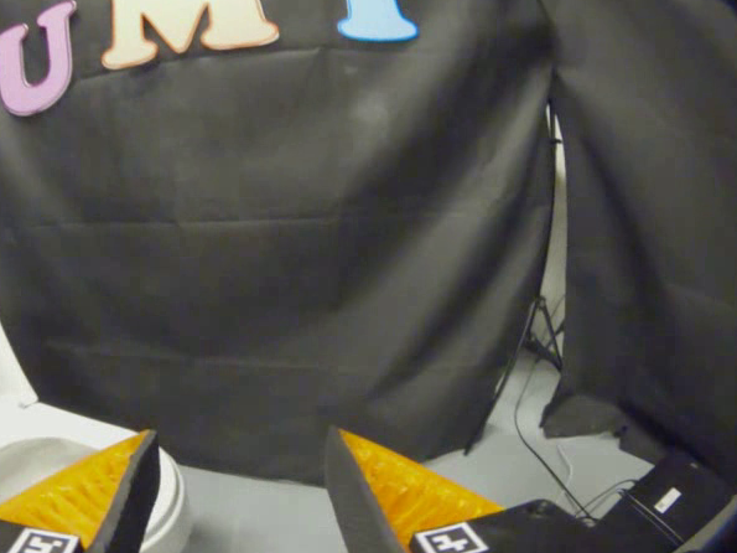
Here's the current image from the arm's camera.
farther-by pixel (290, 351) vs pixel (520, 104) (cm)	12.7
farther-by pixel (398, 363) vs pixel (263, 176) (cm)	12.9
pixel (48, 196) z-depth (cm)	68.2
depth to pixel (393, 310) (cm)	80.6
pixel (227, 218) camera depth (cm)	72.5
